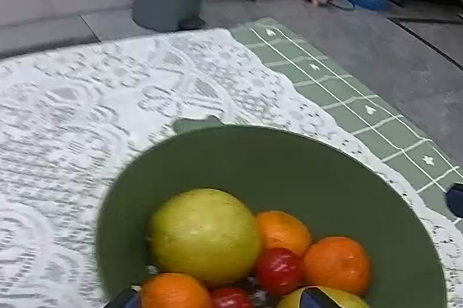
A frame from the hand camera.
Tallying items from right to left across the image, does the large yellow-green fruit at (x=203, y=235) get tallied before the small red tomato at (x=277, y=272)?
no
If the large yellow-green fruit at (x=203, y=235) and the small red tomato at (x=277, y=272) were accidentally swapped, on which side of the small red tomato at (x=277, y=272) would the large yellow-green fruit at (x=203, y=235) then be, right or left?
right
